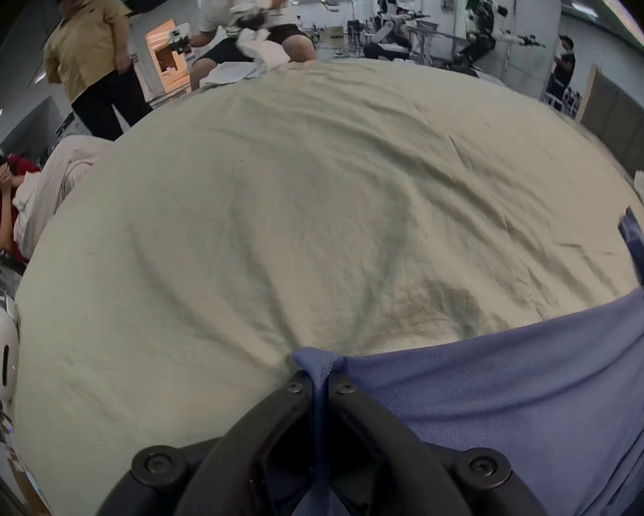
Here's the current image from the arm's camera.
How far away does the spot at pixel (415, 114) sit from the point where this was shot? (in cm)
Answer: I'd say 23.1 cm.
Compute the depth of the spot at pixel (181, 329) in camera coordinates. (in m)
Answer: The depth is 0.109 m.
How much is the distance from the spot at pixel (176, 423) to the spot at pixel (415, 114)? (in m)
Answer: 0.360 m or so.
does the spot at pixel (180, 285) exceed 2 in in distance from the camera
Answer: yes
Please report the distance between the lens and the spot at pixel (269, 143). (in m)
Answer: That's 0.206 m.
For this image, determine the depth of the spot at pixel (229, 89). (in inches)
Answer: Approximately 16.2 in.
